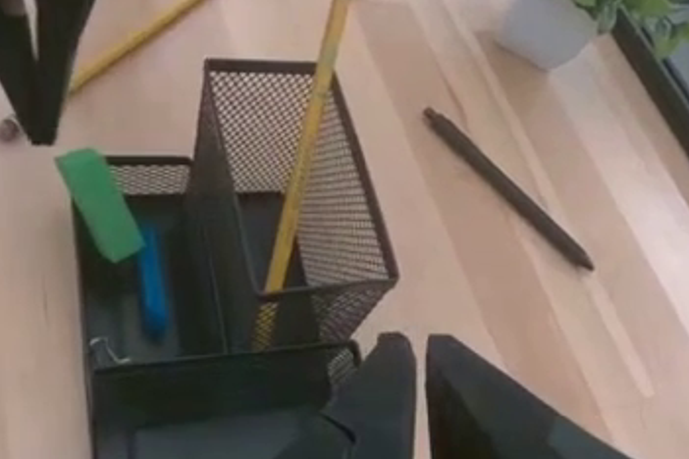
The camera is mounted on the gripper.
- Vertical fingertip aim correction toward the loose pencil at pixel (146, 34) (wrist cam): up
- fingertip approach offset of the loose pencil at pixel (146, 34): 11 inches
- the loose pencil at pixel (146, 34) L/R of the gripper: left
